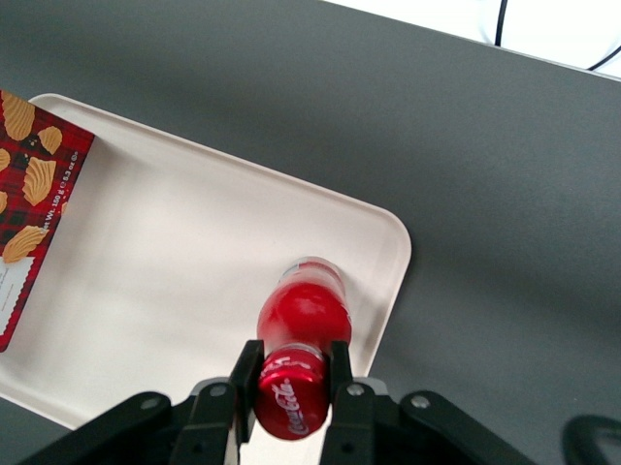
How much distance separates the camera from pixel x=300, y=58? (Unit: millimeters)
336 millimeters
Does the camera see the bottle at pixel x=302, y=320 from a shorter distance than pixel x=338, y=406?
no
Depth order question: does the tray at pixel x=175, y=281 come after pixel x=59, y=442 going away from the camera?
yes
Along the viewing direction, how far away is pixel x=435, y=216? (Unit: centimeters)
31.5 centimeters
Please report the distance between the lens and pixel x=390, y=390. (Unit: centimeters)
30.6 centimeters
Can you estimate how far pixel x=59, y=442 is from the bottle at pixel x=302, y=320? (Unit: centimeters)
10.1 centimeters
